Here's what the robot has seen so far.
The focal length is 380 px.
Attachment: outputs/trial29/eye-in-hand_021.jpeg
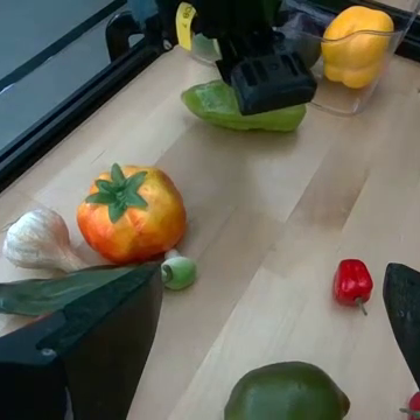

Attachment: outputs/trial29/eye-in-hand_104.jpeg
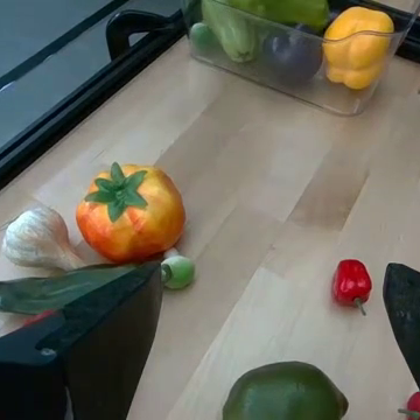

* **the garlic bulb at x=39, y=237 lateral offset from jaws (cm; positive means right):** -16
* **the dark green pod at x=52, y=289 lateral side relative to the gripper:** left
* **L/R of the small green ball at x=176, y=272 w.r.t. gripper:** left
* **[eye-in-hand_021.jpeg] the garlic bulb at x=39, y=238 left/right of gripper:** left
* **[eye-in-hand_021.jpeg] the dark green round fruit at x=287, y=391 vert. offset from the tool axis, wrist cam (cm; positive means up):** -12
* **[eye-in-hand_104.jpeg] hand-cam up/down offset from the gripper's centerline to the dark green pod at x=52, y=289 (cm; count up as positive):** -9
